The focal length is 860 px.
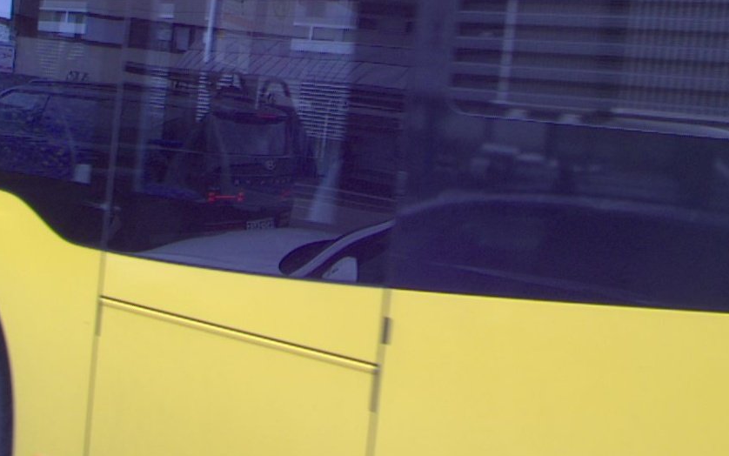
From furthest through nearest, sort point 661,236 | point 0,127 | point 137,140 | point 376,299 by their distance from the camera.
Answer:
1. point 376,299
2. point 0,127
3. point 137,140
4. point 661,236

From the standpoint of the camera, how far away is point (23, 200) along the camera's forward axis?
2659 mm

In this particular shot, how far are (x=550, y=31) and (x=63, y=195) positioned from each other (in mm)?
1841

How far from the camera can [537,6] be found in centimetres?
203

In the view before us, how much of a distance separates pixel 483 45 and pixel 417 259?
0.54 meters

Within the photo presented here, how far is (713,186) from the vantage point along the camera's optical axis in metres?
1.75

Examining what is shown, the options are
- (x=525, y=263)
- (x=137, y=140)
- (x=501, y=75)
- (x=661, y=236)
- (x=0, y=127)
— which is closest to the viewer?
(x=661, y=236)

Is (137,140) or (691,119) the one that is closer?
(691,119)

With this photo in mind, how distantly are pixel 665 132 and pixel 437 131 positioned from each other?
49cm

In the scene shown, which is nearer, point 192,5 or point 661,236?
point 661,236

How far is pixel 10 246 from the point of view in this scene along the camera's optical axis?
2615 mm

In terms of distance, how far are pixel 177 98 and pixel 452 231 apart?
371cm

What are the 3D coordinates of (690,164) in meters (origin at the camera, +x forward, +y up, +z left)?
(1.76, 0.13, -0.65)

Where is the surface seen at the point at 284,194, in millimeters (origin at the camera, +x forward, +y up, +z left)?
(4172, 159, 396)

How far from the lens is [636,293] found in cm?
181

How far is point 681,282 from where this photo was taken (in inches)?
69.8

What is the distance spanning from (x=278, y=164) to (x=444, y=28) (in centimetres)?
266

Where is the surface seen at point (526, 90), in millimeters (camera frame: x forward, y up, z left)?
(2011, 311, -377)

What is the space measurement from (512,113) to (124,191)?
1.16 metres

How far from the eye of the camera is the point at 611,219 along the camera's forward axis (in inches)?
72.8

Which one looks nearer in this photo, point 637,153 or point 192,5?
point 637,153

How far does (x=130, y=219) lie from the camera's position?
232cm

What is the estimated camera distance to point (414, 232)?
2.02 metres
